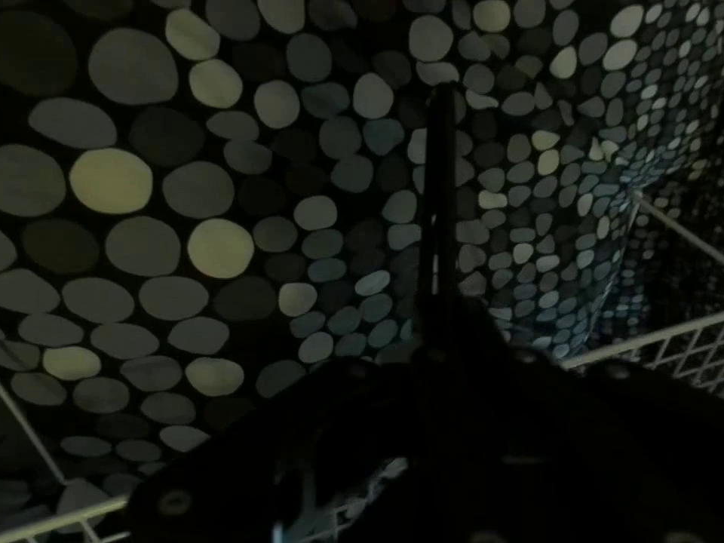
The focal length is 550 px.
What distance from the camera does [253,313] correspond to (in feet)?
1.367

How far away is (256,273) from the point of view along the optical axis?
0.399 meters

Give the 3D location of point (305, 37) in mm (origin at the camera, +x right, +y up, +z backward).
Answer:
(-33, 136, -320)

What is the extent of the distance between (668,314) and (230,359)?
502mm

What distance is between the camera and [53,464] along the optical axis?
50.4 cm

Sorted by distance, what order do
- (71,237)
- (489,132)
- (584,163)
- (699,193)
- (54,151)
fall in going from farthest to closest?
(699,193) → (584,163) → (489,132) → (71,237) → (54,151)

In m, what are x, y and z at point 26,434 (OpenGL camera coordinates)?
(-0.288, -0.140, -0.466)

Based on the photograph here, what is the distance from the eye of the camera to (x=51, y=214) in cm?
33.3

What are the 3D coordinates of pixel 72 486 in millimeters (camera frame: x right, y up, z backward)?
(-283, -209, -530)

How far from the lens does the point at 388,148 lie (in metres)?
0.381

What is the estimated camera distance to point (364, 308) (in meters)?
0.465

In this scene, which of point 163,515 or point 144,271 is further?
point 144,271

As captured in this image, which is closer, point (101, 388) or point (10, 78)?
point (10, 78)

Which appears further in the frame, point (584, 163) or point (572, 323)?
point (572, 323)

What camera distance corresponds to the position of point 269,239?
0.389m

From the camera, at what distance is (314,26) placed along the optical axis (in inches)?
12.59

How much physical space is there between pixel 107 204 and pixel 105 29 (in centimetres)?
10.5

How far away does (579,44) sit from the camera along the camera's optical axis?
0.380 m

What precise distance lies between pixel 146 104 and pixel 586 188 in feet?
1.173

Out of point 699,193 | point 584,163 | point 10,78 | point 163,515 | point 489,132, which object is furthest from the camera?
point 699,193

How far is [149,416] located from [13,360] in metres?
0.114

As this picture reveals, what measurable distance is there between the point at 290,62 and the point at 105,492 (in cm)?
46.6

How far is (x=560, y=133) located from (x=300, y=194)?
20.4 centimetres
